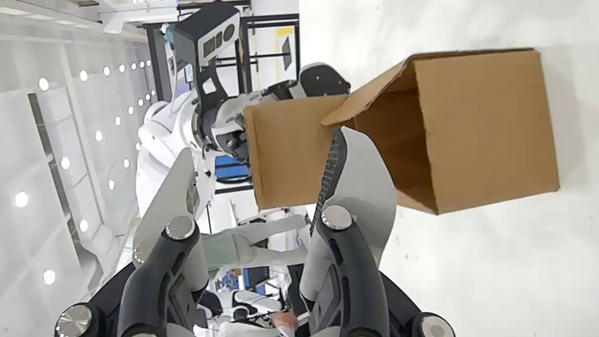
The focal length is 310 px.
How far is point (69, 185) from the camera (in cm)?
526.8
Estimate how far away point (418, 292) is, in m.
0.317
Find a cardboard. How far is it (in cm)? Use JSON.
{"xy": [459, 128], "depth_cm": 15.4}
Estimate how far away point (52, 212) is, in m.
4.991
